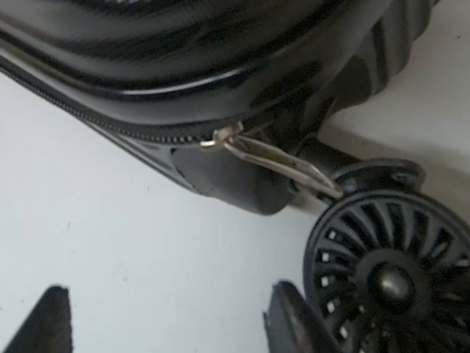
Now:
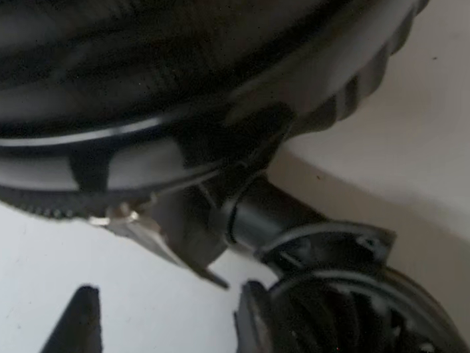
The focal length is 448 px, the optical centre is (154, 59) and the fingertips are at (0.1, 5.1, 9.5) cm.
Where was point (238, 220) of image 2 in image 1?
[298, 167]
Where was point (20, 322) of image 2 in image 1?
[125, 275]
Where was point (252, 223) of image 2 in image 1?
[309, 168]
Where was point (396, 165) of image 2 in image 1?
[430, 129]
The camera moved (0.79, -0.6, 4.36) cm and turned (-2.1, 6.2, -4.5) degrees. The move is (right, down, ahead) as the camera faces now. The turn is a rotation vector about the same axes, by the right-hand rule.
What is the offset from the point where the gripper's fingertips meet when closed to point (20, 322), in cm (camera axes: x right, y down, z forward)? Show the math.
Match in image 1: (125, 275)
Lens distortion: small
Without the rotation = (125, 275) rotated by (2.1, -6.2, 4.5) degrees = (60, 253)
Parallax in y = 253 − 322 = -69 px
Pixels from centre = 253 − 59 = 194 px
Depth = (focal length × move down − pixels from centre × move ahead) / parallax = (448 × (-0.6) − 194 × 4.36) / (-69) = (-268.8 − 845.84) / (-69) = -1114.64 / (-69) = 16.2 cm
Right of the camera ≈ -4.8 cm
Down from the camera ≈ 8.9 cm
From the fingertips = (right, down, depth) − fingertips = (-4.8, 8.9, 16.2) − (0.1, 5.1, 9.5) = (-4.9, 3.8, 6.7) cm
If I closed now, would that point be between the fingertips? no
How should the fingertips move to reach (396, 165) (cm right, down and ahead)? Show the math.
Match in image 1: (430, 129)
Lens distortion: small
Without the rotation = (430, 129) rotated by (2.1, -6.2, 4.5) degrees = (361, 127)
Parallax in y = 127 − 165 = -38 px
Pixels from centre = 127 − 59 = 68 px
Depth = (focal length × move down − pixels from centre × move ahead) / parallax = (448 × (-0.6) − 68 × 4.36) / (-38) = (-268.8 − 296.48) / (-38) = -565.28 / (-38) = 14.9 cm
Right of the camera ≈ 8.0 cm
Down from the camera ≈ 3.3 cm
From the fingertips = (right, down, depth) − fingertips = (8.0, 3.3, 14.9) − (0.1, 5.1, 9.5) = (7.9, -1.8, 5.4) cm
If I closed now, would that point be between the fingertips? no
